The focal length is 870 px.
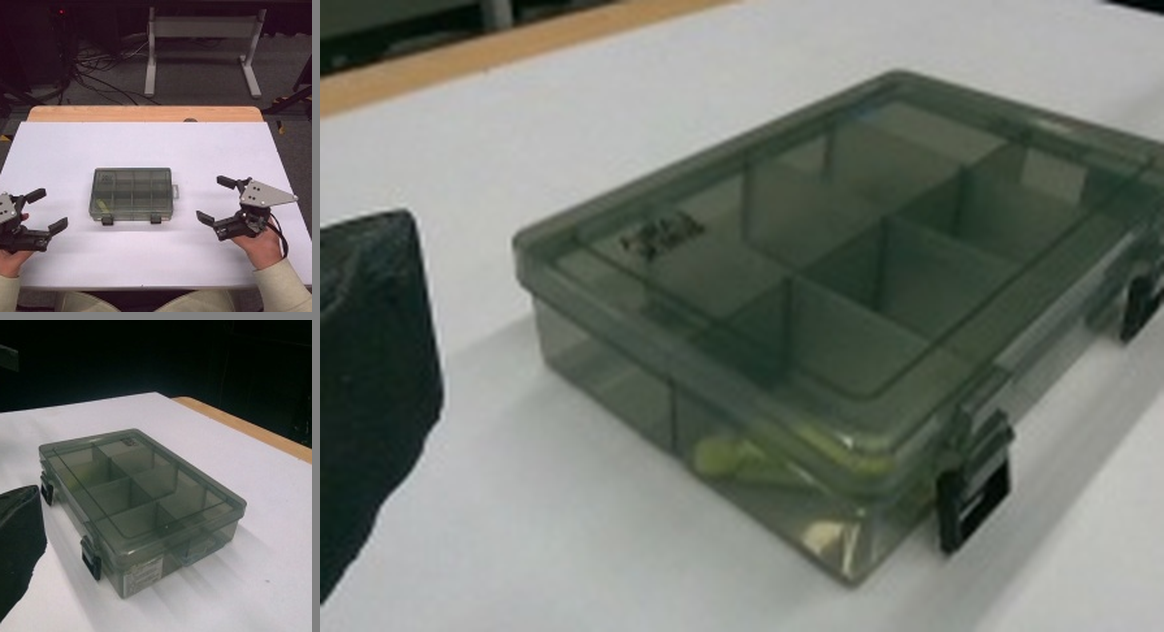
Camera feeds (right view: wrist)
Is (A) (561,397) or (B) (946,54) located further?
(B) (946,54)

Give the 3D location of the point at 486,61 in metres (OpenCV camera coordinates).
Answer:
(-0.158, -0.158, 0.541)

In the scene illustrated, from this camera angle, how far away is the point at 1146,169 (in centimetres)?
29.1

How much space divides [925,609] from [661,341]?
92 millimetres

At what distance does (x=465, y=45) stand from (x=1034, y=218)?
0.410 m

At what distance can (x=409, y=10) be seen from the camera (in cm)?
174.4

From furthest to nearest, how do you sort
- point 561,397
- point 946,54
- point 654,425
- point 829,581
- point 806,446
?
point 946,54 → point 561,397 → point 654,425 → point 829,581 → point 806,446

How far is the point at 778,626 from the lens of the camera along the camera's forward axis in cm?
20.7

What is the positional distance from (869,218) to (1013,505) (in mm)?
103

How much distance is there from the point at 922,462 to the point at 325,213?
10.65 inches

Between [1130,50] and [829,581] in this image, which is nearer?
[829,581]

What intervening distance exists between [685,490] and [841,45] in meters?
0.367

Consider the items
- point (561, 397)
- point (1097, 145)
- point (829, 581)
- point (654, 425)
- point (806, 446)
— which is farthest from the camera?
point (1097, 145)

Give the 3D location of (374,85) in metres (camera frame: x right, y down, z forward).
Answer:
(-0.211, -0.133, 0.504)

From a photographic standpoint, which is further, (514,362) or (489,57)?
(489,57)

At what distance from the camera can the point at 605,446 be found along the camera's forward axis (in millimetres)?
253

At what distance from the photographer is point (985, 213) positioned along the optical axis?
30.9 cm

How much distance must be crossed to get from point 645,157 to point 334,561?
33.9 cm

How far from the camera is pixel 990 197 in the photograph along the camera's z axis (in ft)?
1.001

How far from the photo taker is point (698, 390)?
0.712 ft

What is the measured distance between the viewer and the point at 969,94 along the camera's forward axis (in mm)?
348

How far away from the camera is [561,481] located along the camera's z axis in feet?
0.795

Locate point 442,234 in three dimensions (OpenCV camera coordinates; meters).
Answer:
(-0.117, -0.032, 0.344)
